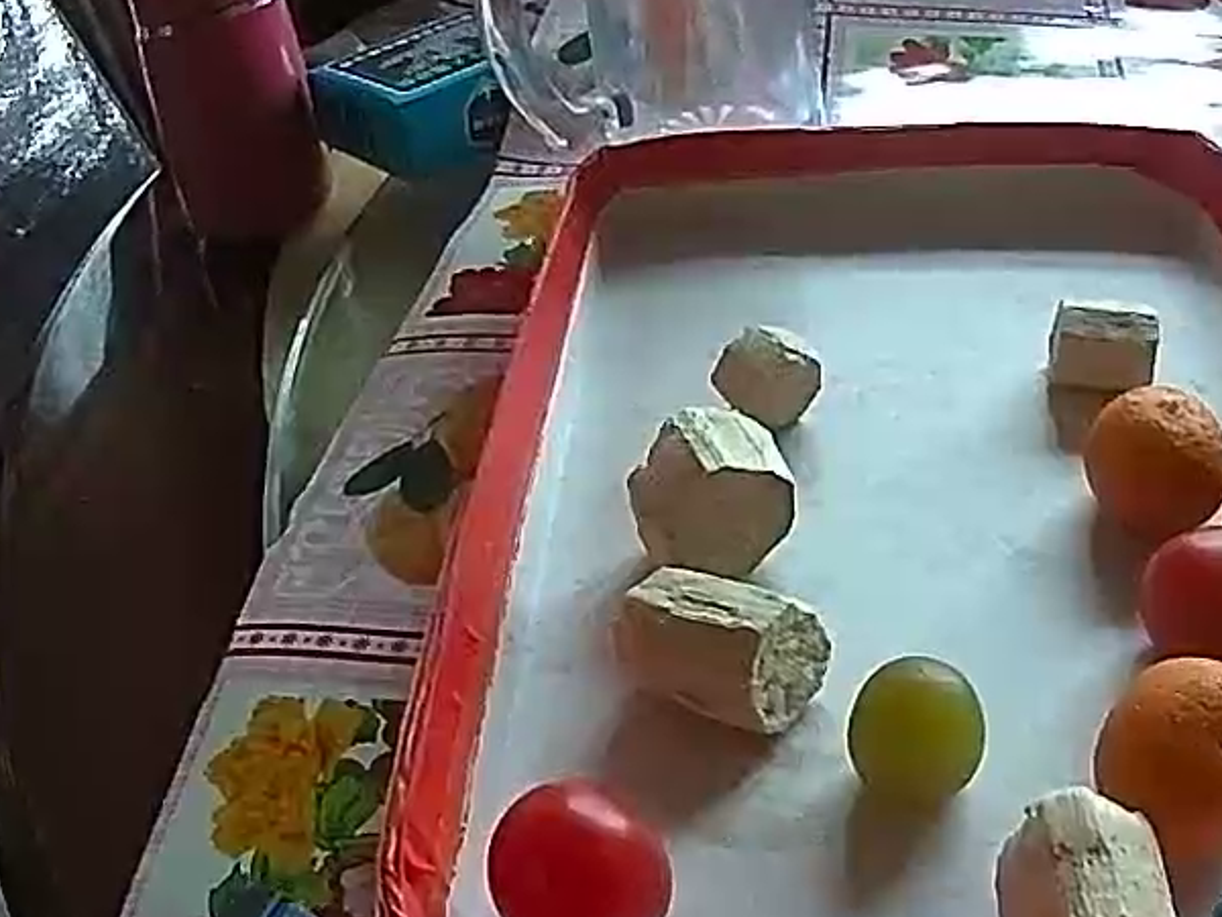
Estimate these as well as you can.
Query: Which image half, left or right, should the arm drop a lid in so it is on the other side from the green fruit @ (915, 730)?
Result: Left.
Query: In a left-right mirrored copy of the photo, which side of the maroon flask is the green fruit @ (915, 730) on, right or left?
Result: Left.
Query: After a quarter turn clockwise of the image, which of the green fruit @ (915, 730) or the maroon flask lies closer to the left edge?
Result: The green fruit.
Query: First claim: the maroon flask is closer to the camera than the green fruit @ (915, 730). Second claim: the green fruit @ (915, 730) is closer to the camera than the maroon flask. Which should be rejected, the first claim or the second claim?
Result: The first claim.
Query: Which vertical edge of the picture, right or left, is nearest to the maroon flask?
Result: Left.
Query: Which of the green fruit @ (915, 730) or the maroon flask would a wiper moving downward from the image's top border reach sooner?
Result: The maroon flask.
